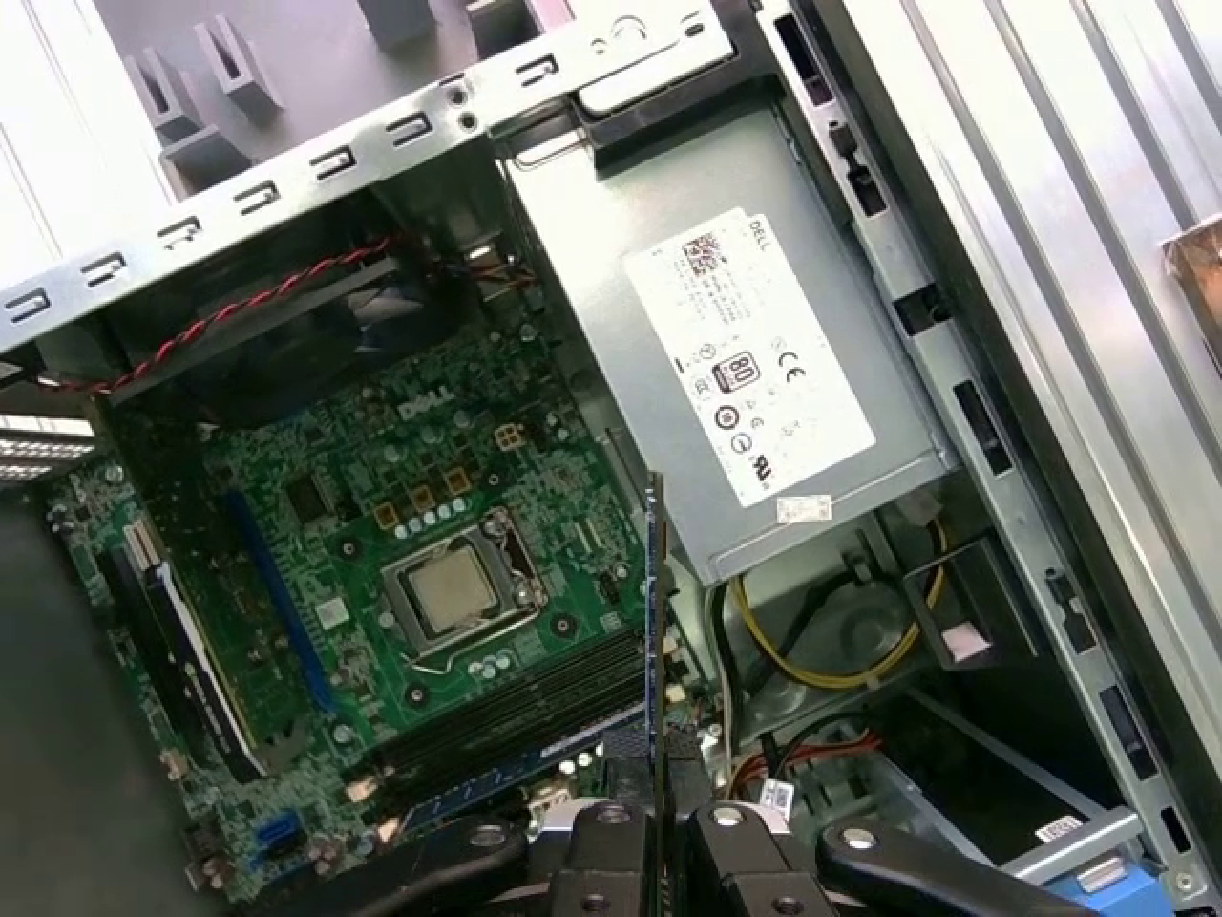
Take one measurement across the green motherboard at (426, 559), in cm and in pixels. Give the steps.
True size ≈ 24.2 cm
Opposite edges: (129, 677), (614, 486)
Apparent size = sqrt((614 - 129)^2 + (677 - 486)^2) = 521 px
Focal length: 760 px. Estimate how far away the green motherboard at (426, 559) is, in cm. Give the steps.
Depth = focal length * true size / apparent size = 760 * 24.2 / 521 = 35.3 cm
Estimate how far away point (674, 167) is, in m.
0.21
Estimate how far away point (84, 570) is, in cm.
34.9
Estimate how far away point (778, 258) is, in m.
0.21
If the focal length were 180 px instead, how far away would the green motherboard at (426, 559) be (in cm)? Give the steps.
Depth = focal length * true size / apparent size = 180 * 24.2 / 521 = 8.4 cm
